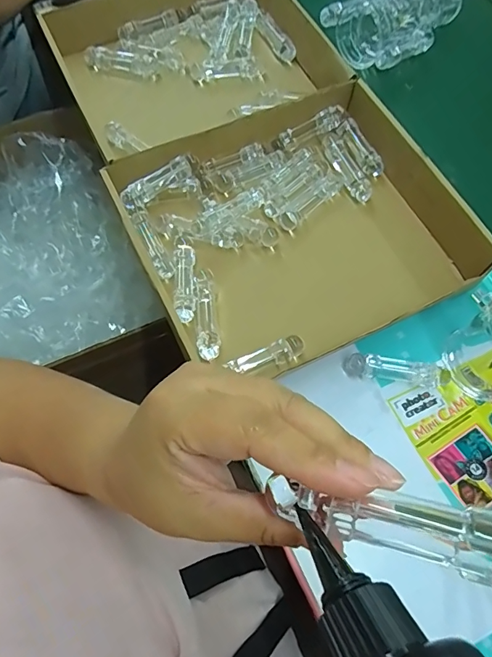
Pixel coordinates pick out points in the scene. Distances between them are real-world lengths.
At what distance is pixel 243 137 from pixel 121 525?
0.43 meters

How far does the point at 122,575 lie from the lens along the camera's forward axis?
0.24 metres

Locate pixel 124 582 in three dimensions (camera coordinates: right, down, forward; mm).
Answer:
(-67, 140, 238)

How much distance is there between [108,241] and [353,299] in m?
0.36

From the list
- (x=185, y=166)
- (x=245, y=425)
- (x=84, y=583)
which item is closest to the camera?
(x=245, y=425)

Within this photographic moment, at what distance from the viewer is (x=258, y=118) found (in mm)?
509

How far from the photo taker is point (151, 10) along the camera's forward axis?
63.0 centimetres

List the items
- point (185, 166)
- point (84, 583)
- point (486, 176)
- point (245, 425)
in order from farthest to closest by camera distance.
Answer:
point (486, 176) → point (185, 166) → point (84, 583) → point (245, 425)

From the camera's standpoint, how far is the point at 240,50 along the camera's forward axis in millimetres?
602

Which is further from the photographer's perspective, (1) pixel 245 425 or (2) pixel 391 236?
(2) pixel 391 236

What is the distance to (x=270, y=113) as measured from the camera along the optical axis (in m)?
0.51

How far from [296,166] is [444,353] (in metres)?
0.26

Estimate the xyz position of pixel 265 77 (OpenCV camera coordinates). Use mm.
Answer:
(26, -331, 607)

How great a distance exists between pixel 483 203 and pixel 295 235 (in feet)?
0.87

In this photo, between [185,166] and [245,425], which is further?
[185,166]

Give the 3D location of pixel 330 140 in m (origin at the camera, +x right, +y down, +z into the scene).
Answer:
(0.099, -0.220, 0.534)

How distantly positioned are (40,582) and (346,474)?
0.16m

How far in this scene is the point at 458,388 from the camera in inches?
16.98

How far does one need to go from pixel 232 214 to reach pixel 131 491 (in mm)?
348

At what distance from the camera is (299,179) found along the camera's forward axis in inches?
20.24

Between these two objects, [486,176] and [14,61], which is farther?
[14,61]

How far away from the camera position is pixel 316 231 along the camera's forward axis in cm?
50.6

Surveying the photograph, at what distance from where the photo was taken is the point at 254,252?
19.40 inches
